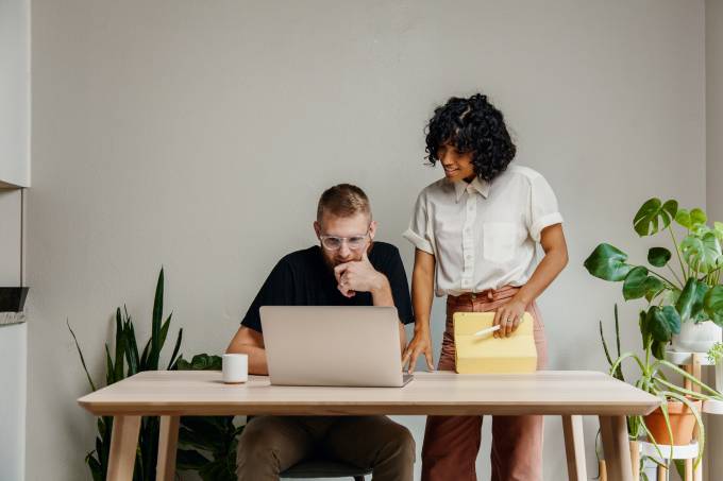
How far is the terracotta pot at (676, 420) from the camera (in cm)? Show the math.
Opposite edges: (644, 421), (696, 421)
Real size ≈ 20.9 cm
Size in the image = 696 - 644 = 52 px
Focal length ≈ 770 px
Distance from the camera = focal length × real size / size in the image = 770 × 20.9 / 52 = 309.5 cm
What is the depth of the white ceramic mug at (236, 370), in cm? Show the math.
Opposite edges: (234, 353), (234, 383)
Real size ≈ 9.0 cm
Size in the image = 383 - 353 = 30 px
Distance from the camera = focal length × real size / size in the image = 770 × 9.0 / 30 = 231.0 cm
